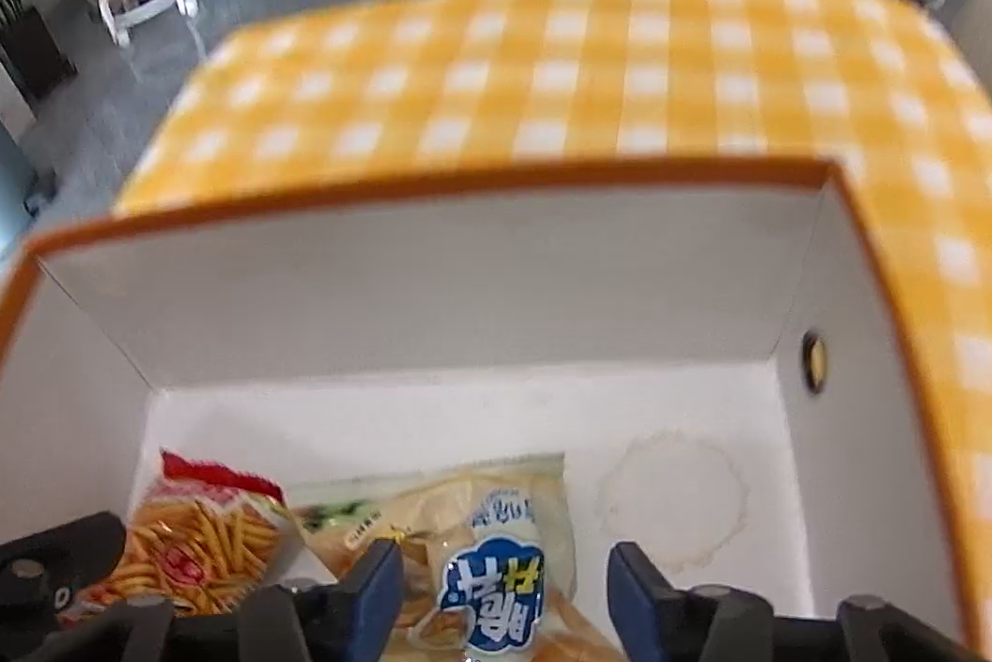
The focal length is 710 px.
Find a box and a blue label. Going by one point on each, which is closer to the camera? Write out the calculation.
Box: at (624, 319), depth ≈ 25.6 cm
Blue label: at (499, 577), depth ≈ 19.4 cm
Comparison: 19.4 < 25.6
Closer to the camera: blue label
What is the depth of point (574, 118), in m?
0.380
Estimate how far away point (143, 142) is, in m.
1.145
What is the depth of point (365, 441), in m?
0.287
